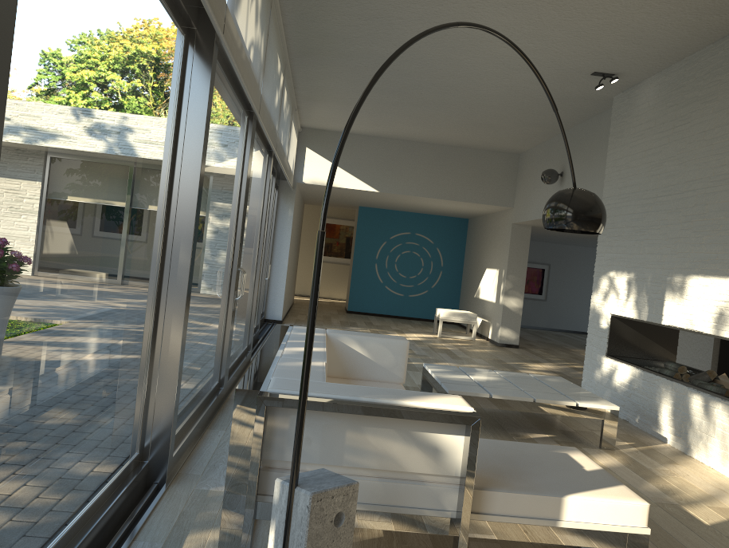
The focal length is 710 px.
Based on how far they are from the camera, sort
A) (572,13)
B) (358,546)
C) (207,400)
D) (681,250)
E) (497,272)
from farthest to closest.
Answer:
(497,272), (681,250), (572,13), (207,400), (358,546)

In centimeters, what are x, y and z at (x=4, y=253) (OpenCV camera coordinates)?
(-83, -5, 164)

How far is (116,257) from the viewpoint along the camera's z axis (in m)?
2.54

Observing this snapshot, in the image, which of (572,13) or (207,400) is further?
(572,13)

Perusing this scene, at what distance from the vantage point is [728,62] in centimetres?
502

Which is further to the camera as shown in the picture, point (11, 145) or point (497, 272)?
point (497, 272)

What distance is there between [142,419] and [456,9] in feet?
12.1

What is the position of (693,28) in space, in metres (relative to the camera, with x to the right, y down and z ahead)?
(2.37, -1.77, 5.03)

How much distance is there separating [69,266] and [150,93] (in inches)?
37.4

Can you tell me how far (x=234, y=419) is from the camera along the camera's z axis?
8.14 feet

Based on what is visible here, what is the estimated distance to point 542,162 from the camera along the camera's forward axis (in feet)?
32.3

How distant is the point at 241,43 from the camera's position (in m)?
3.87

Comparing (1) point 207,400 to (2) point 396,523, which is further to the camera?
(1) point 207,400

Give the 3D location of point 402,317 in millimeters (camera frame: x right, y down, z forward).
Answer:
(785, 897, 14498)

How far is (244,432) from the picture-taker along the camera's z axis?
8.15ft

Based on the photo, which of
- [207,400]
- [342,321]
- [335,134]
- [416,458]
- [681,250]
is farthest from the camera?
[342,321]

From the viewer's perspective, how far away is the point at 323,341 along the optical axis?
3.99 m

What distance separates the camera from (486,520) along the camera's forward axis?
2.54 m

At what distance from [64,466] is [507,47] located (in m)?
4.96

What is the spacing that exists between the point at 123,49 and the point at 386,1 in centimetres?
325

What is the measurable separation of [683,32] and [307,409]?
4.34 metres

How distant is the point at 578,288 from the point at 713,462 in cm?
1139

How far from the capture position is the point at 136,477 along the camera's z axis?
10.1 ft
